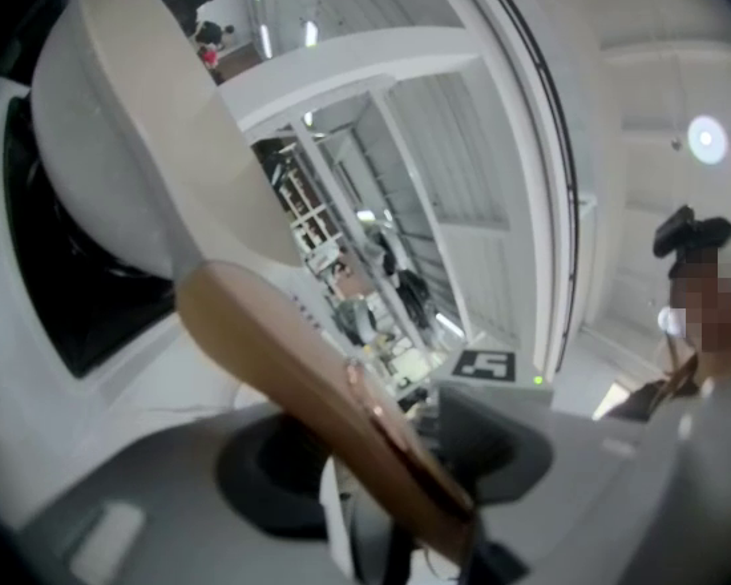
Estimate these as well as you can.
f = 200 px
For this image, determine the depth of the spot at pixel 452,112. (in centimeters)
138.0 cm.
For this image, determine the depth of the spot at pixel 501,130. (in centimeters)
93.2 cm.
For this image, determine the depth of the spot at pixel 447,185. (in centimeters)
212.8 cm.
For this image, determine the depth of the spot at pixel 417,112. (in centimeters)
172.1 cm.
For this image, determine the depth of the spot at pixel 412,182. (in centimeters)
97.7 cm.
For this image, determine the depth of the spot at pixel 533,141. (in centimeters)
91.8 cm.
